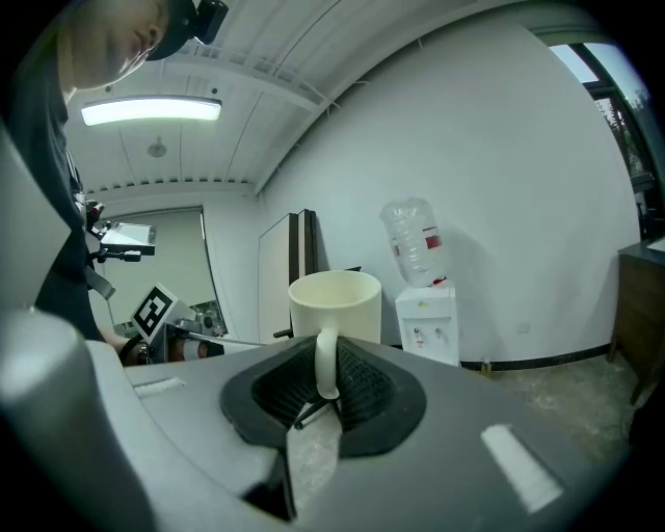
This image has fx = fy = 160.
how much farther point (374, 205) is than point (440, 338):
0.61 m.
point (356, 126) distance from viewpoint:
1.20 m.
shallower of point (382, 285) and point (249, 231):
Point (382, 285).
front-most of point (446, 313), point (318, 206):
Point (446, 313).
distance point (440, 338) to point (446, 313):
0.15 m.
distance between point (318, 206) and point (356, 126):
0.91 m.
